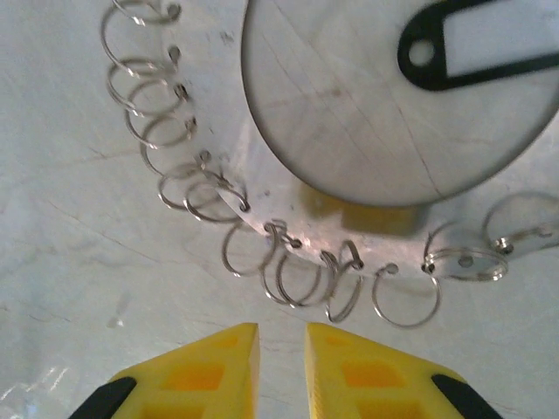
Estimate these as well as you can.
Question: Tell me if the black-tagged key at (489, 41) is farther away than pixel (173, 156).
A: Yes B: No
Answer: B: No

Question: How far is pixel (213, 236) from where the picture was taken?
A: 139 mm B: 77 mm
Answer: A: 139 mm

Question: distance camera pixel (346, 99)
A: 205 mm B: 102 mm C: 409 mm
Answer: B: 102 mm

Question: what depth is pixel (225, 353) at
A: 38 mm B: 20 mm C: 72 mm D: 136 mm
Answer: C: 72 mm

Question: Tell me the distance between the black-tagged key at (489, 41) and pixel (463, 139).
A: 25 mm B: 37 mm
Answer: A: 25 mm

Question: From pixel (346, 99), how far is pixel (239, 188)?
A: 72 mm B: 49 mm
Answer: B: 49 mm

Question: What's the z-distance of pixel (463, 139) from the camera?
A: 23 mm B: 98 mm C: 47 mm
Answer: B: 98 mm

